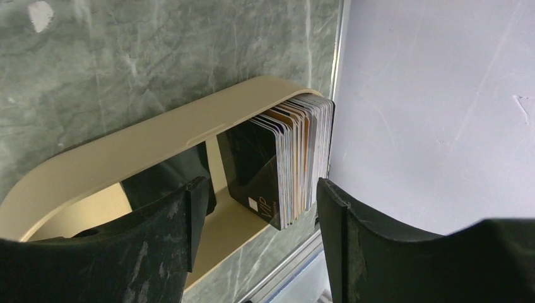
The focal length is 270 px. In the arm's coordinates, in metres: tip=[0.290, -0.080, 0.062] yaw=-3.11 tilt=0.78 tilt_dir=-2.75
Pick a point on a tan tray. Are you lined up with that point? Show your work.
Tan tray: pixel (75, 180)
Going straight down, the gripper lands at: (207, 143)
Offset right in the image ~ -0.074 m
Offset up in the image ~ 0.029 m, ignoring height (the point only appears below the landing spot because of the viewpoint)
Image right, in the arm's axes = (cos(yaw), sin(yaw)) = (cos(-3.11), sin(-3.11)) = (-1.000, -0.032)
Image up, in the arm's axes = (-sin(yaw), cos(yaw)) = (0.032, -1.000)
Move = offset right * image right + offset up * image up = -0.074 * (-1.000, -0.032) + 0.029 * (0.032, -1.000) = (0.075, -0.027) m
Target = tip + move = (0.290, -0.080) + (0.075, -0.027) = (0.365, -0.107) m
Distance to move = sqrt(0.075**2 + (-0.027)**2) = 0.080 m
Lined up (within 0.02 m)? 0.080 >= 0.02, so no
